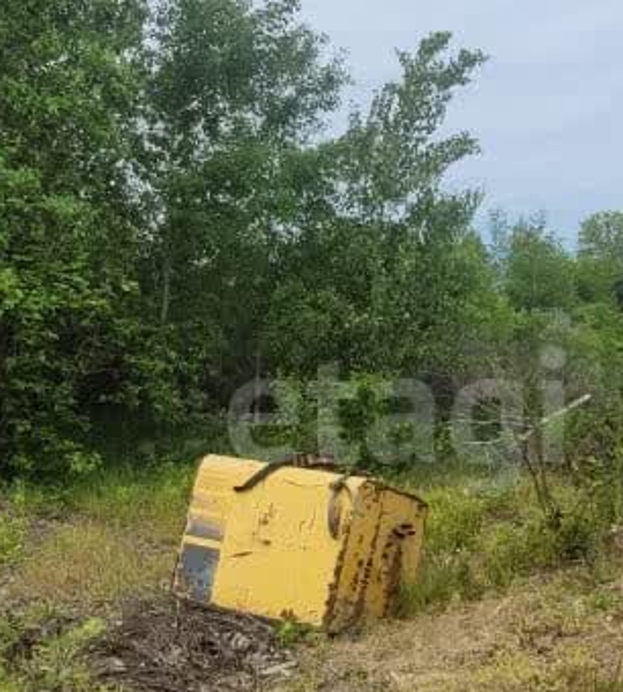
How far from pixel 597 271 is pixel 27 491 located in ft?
50.1

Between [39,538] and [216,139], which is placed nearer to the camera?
[39,538]

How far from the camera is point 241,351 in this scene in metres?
10.1

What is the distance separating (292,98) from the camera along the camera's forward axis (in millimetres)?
9931

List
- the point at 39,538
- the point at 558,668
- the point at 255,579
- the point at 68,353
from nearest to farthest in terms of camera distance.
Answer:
the point at 558,668, the point at 255,579, the point at 39,538, the point at 68,353

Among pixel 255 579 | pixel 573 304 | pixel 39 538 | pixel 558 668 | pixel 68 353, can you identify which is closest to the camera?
pixel 558 668

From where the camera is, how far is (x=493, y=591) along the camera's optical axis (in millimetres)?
3873

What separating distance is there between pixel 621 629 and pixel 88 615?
2.25 meters

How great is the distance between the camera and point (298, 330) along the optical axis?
928 cm

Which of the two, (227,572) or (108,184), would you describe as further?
(108,184)

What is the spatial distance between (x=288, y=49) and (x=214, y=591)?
7156 millimetres

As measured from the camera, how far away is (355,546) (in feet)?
12.2

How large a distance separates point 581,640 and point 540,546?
105 cm

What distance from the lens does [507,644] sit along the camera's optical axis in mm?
3062

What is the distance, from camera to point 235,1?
9559mm

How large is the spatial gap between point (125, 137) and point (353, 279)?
257 centimetres

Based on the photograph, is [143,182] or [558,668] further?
[143,182]

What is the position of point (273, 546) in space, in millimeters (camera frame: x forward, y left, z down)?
(3835, 158, 852)

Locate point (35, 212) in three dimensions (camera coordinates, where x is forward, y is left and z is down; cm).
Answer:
(785, 224, -107)

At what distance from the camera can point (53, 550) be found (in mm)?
5452

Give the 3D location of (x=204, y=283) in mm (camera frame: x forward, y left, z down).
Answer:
(9906, 1114, -641)

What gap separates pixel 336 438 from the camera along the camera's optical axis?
8.50 m

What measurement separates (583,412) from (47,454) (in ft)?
15.8
